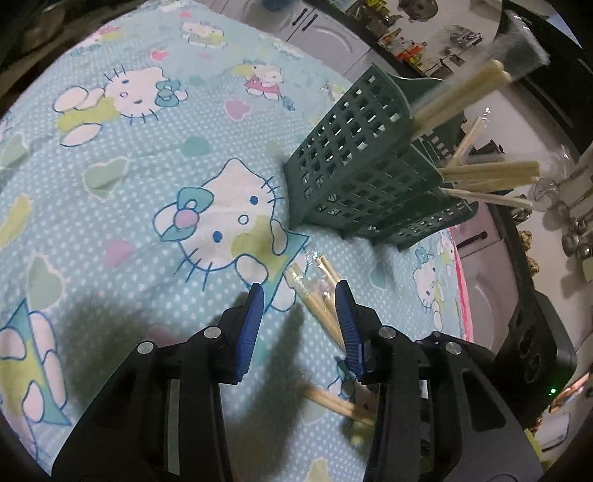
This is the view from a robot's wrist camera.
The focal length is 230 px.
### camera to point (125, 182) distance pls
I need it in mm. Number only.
110

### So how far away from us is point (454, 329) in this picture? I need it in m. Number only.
0.303

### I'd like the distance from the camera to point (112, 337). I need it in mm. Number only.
76

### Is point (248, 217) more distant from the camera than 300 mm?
nope

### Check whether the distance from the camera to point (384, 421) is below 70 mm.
yep

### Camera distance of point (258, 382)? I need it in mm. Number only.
111

